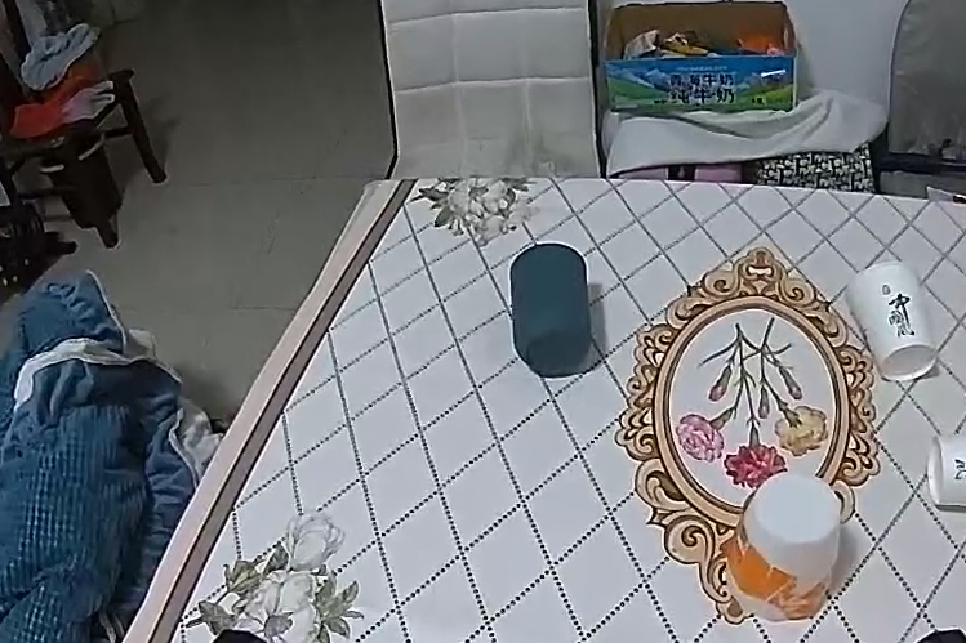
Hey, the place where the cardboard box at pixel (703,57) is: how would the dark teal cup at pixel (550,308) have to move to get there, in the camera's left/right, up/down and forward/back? Right: 24.1 cm, then up: 53.9 cm, then forward: 62.5 cm.
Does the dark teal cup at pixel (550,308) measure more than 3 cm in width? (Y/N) Y.
